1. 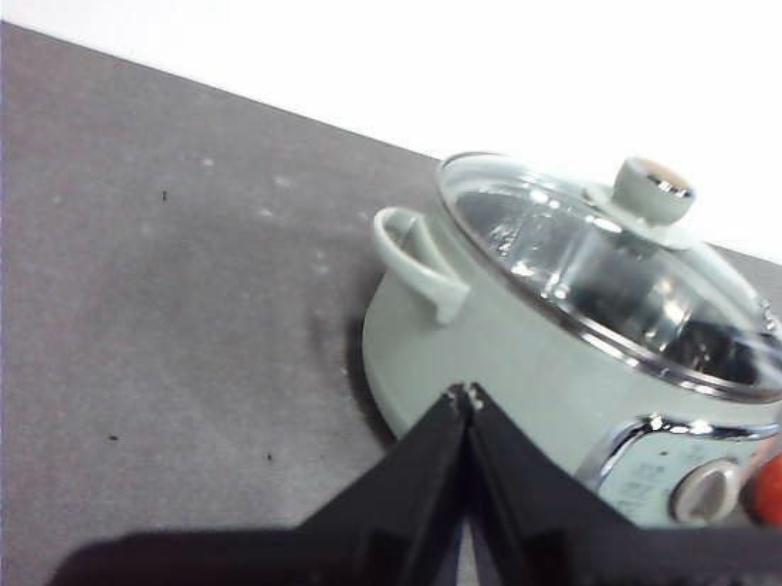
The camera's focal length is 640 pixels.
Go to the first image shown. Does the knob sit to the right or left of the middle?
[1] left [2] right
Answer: 2
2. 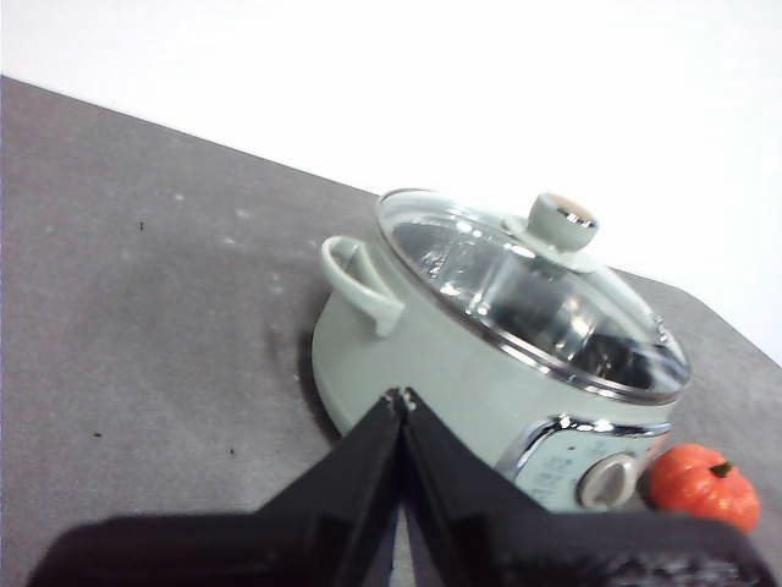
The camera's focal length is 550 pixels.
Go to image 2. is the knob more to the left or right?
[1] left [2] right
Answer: 2
